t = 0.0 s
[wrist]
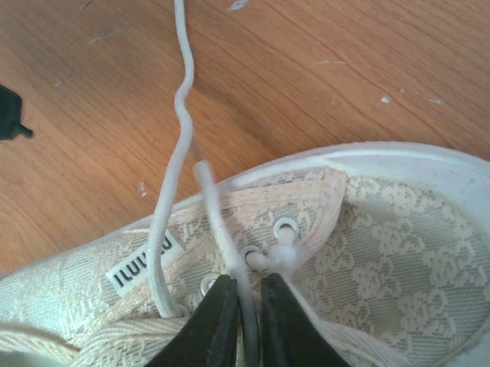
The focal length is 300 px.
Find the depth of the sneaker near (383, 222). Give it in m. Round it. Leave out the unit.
0.11
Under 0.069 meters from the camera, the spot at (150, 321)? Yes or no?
No
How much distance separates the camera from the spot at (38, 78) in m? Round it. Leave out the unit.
0.19
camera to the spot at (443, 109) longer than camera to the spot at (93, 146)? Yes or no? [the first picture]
No
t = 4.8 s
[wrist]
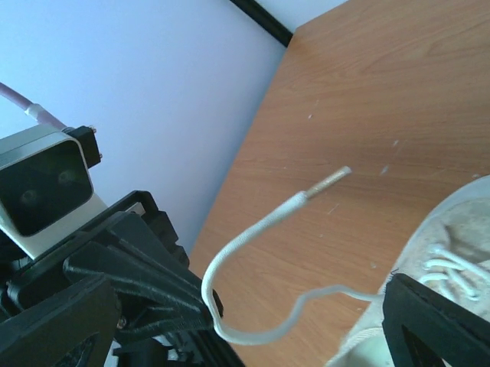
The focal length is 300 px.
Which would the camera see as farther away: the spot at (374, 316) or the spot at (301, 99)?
spot at (301, 99)
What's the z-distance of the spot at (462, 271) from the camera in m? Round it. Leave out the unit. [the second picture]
0.22
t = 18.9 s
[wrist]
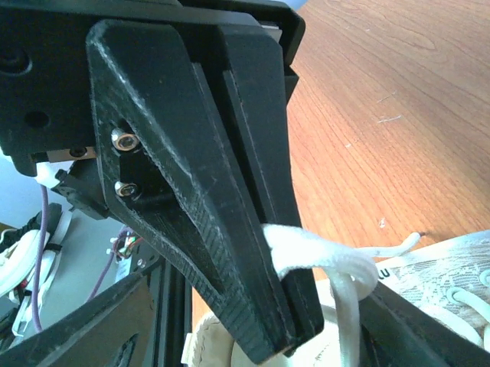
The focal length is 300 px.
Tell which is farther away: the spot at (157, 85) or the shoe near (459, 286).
shoe near (459, 286)
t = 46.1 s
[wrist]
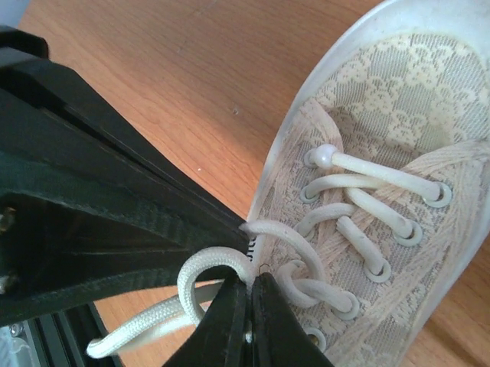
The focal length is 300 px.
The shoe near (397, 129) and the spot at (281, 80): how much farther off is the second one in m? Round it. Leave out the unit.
0.07
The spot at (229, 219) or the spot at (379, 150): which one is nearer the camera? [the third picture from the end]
spot at (379, 150)
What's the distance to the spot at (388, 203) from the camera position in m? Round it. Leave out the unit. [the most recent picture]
0.10
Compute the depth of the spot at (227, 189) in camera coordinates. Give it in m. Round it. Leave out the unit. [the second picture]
0.71
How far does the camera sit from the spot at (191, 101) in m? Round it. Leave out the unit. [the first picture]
0.17
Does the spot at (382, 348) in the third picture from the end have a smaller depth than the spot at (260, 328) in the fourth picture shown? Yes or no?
No
